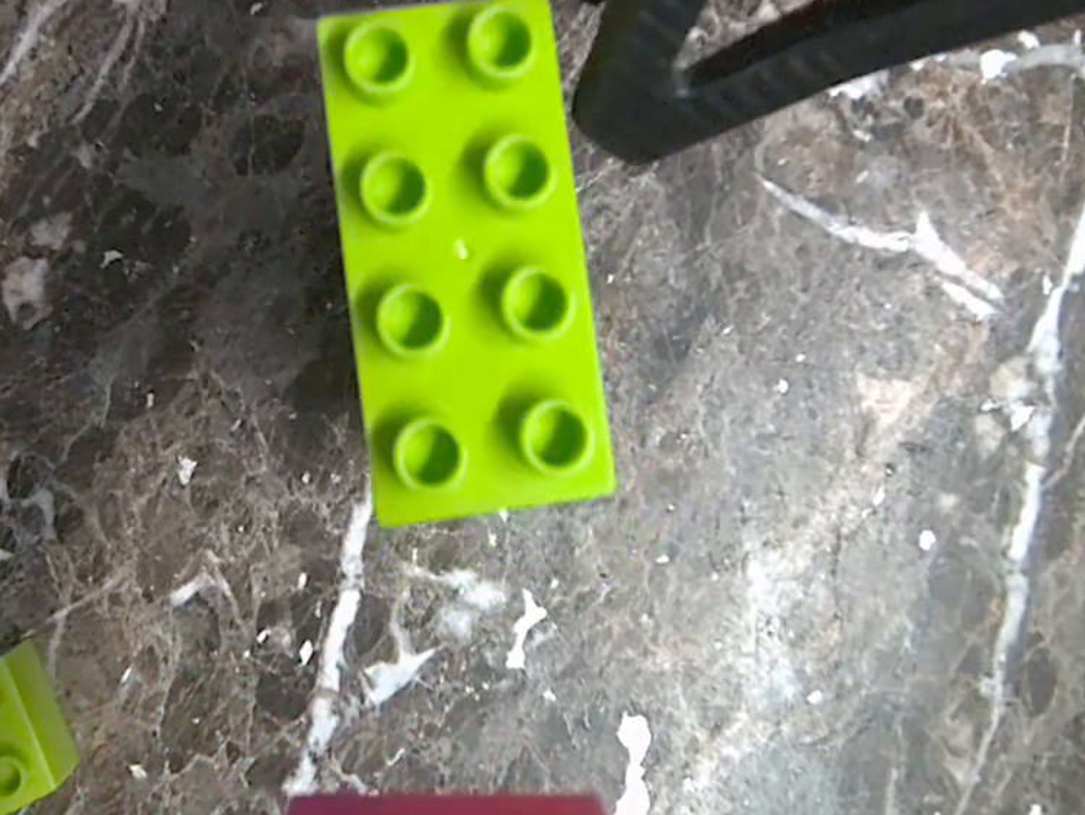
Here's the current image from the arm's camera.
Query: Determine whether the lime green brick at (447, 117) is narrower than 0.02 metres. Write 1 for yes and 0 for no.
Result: 0
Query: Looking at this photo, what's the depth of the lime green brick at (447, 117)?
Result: I'd say 12.7 centimetres.
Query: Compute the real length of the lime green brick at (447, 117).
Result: Looks like 6.2 centimetres.
